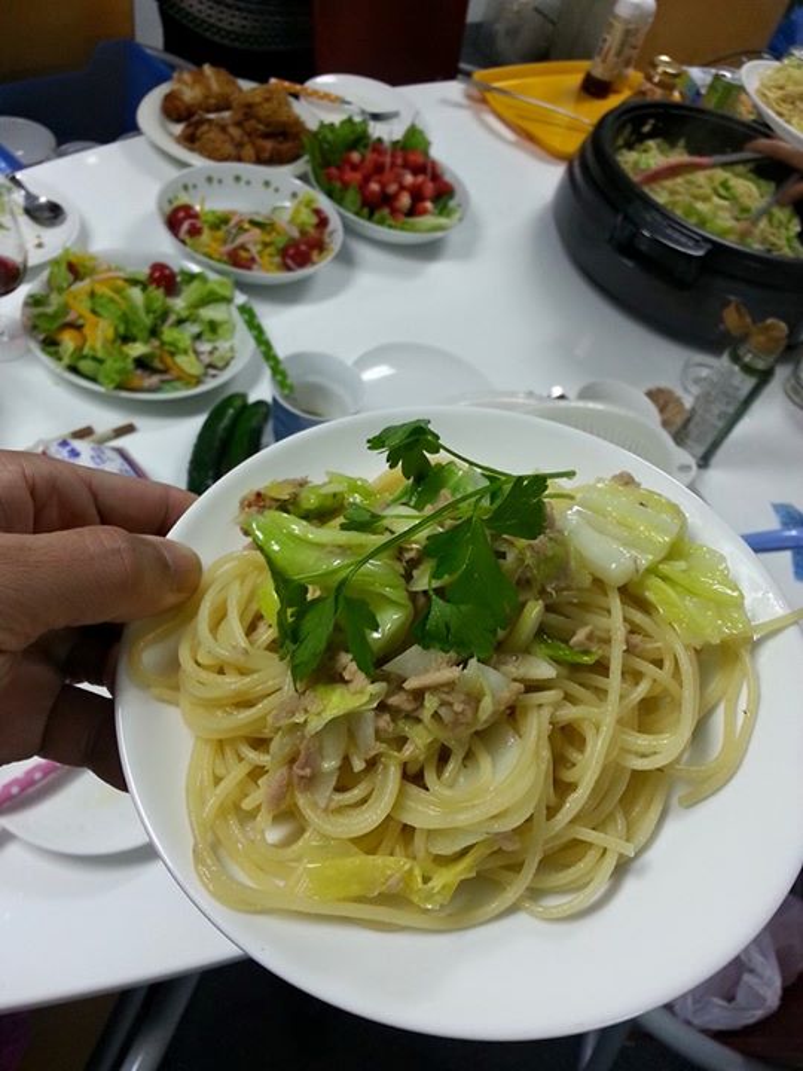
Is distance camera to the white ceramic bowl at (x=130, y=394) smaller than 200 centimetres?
Yes
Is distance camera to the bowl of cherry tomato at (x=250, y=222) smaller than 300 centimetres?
Yes
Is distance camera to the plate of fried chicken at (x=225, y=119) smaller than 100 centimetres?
No
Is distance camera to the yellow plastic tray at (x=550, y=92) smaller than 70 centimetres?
No
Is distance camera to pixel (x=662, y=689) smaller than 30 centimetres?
No
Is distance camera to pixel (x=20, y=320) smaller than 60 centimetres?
No
